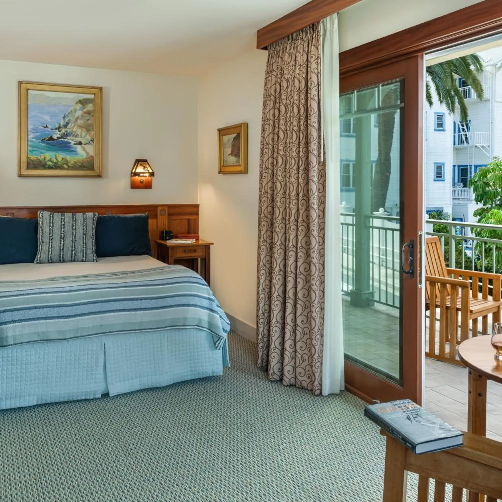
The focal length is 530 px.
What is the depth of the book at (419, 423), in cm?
147.2
